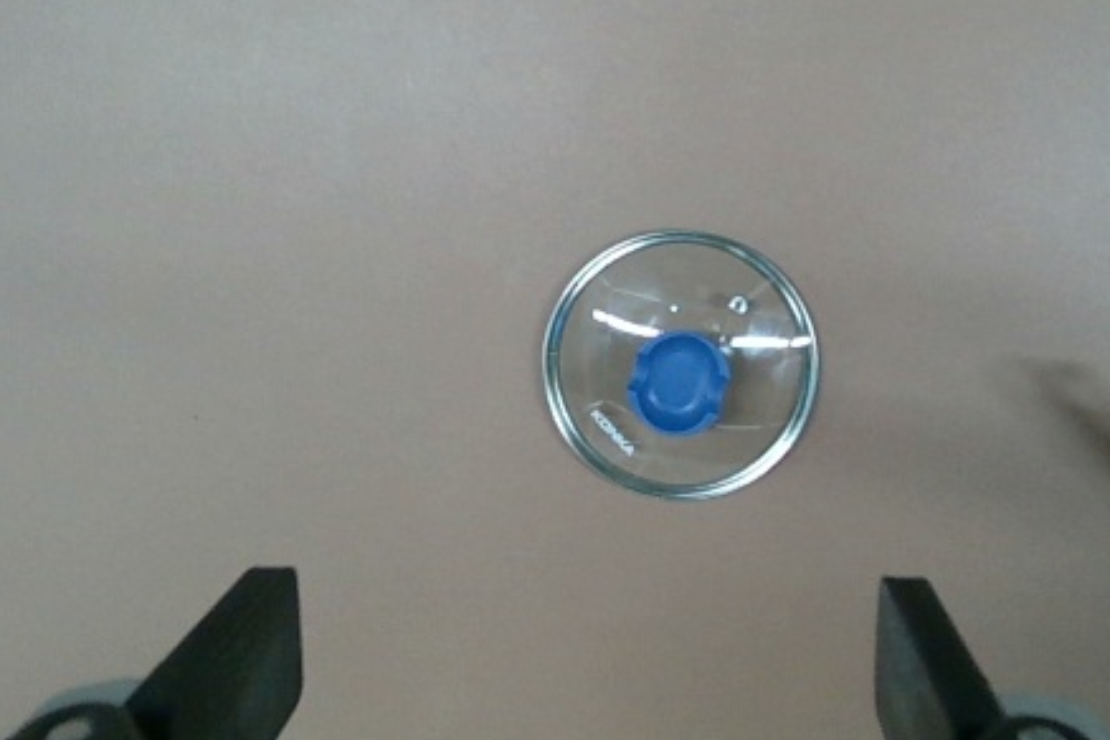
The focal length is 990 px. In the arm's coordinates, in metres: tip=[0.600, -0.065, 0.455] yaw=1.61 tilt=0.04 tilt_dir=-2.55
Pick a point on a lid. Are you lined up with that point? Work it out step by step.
Lid: pixel (682, 366)
Where the gripper would land: (653, 322)
Offset right in the picture ≈ 0.018 m
Offset up in the picture ≈ -0.019 m
Picture right, in the arm's axes = (cos(yaw), sin(yaw)) = (cos(1.61), sin(1.61)) = (-0.039, 0.999)
Picture up, in the arm's axes = (-sin(yaw), cos(yaw)) = (-0.999, -0.039)
Move = offset right * picture right + offset up * picture up = 0.018 * (-0.039, 0.999) + (-0.019) * (-0.999, -0.039) = (0.018, 0.019) m
Goal = tip + move = (0.600, -0.065) + (0.018, 0.019) = (0.618, -0.046) m
Distance to move = sqrt(0.018^2 + 0.019^2) = 0.026 m
Lined up (within 0.02 m)? 0.026 >= 0.02, so no
